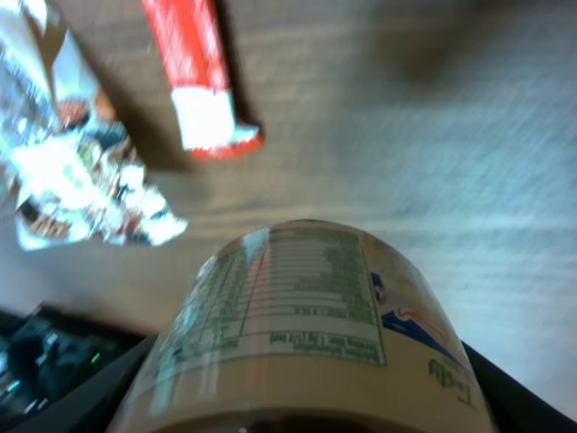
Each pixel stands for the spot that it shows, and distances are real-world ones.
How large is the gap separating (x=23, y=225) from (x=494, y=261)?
28.5cm

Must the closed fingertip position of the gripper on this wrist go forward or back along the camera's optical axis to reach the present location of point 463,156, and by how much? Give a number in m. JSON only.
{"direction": "forward", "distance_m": 0.041}

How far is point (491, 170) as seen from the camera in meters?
0.134

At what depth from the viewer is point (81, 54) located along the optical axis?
0.578 ft

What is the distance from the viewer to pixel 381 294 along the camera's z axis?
0.239 feet

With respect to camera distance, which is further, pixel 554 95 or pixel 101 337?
pixel 101 337

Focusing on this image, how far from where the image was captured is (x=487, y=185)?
139 mm

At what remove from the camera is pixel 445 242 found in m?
0.165

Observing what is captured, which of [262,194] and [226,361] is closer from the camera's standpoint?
[226,361]

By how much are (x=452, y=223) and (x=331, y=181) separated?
2.10 inches

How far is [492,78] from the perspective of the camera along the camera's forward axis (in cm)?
11.4

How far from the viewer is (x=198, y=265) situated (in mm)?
268

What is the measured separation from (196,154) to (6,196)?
0.228 m

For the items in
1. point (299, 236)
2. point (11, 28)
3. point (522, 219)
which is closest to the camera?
point (299, 236)

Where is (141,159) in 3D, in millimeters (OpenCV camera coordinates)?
(-80, -31, 216)

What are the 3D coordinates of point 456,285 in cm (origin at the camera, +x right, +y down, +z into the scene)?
(7.9, 3.3, 18.0)

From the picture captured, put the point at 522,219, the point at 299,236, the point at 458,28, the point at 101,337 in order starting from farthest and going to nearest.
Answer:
the point at 101,337, the point at 522,219, the point at 458,28, the point at 299,236

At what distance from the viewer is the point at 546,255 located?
0.485 feet

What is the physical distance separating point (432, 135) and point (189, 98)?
9.3 centimetres

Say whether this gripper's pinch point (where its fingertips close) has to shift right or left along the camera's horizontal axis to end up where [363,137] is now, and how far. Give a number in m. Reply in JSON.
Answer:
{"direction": "right", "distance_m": 0.024}

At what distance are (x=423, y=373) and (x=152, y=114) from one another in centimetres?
17.0

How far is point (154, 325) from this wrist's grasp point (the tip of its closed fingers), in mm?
332

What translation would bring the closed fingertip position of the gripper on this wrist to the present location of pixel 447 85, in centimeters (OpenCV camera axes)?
(4.6, -7.6, 2.7)

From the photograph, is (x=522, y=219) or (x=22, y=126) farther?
(x=22, y=126)

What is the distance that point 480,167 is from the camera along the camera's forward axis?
0.445 feet

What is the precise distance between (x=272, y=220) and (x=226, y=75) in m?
0.081

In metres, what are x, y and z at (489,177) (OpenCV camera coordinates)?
(0.072, -0.014, 0.136)
